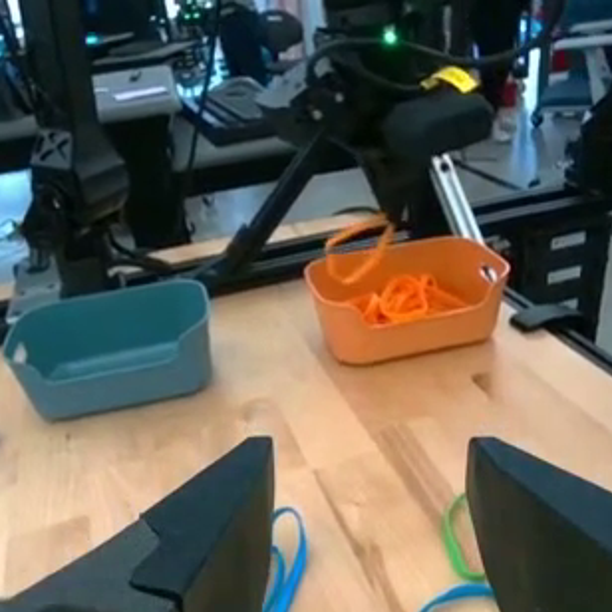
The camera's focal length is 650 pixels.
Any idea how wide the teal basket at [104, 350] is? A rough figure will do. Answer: Roughly 14 cm.
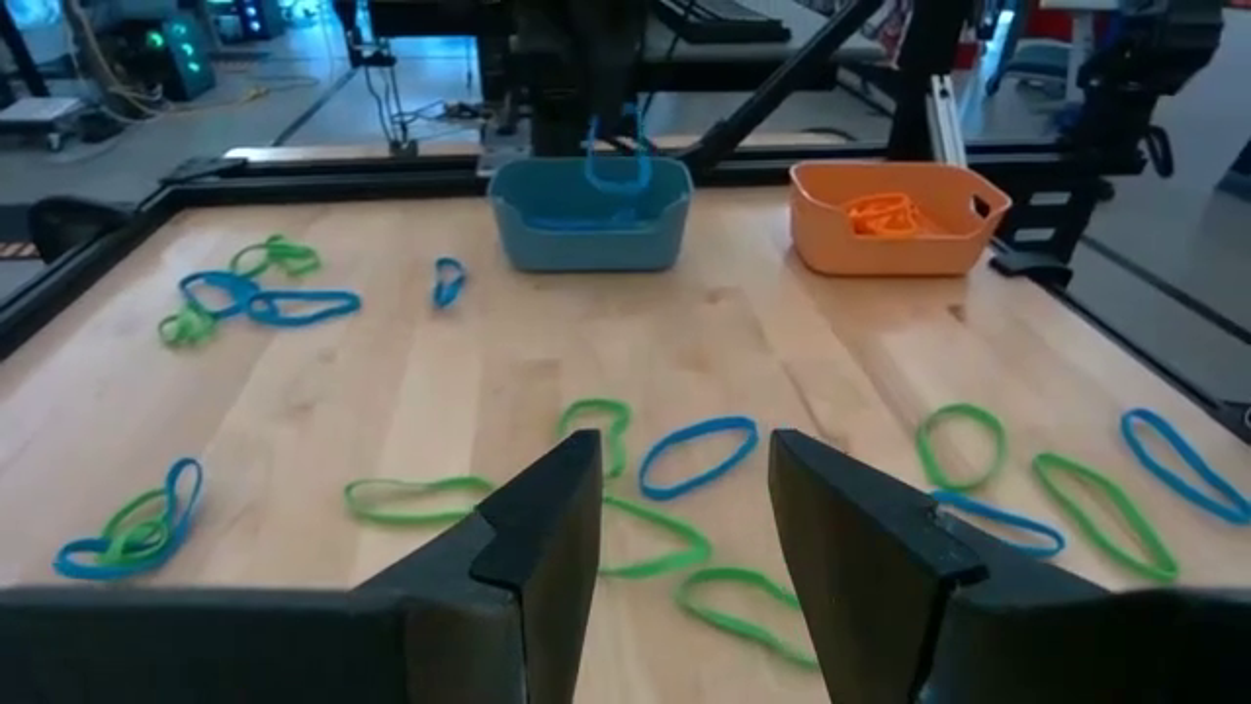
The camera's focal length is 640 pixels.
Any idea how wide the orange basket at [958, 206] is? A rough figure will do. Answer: Roughly 15 cm.
